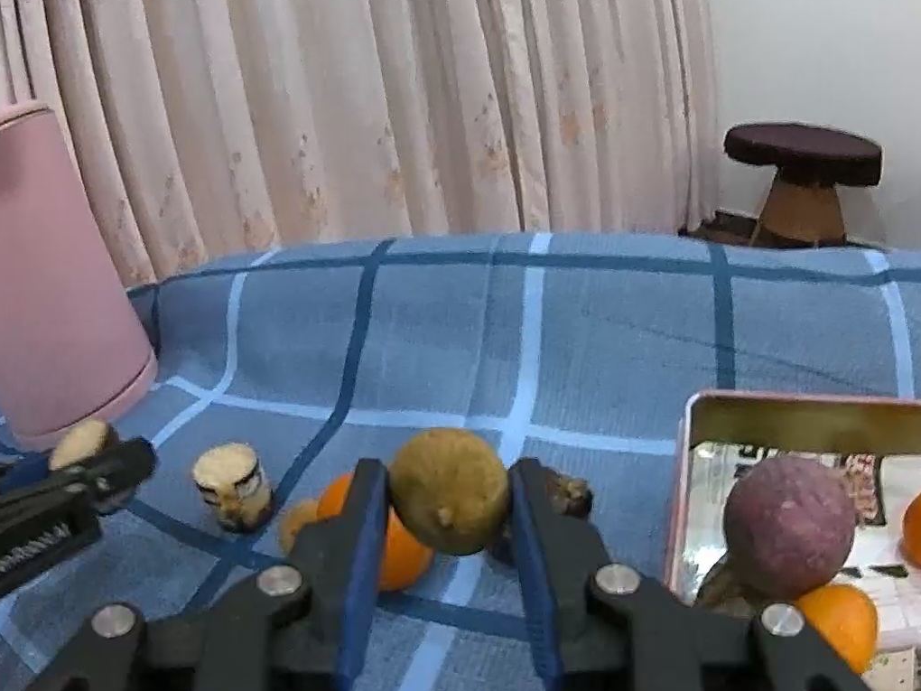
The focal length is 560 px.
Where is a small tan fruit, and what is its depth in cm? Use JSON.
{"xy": [447, 475], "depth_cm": 11.0}
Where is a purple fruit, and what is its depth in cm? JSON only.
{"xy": [787, 516], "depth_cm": 14.0}
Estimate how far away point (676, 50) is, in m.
1.804
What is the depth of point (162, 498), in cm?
25.9
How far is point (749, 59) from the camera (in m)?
1.914
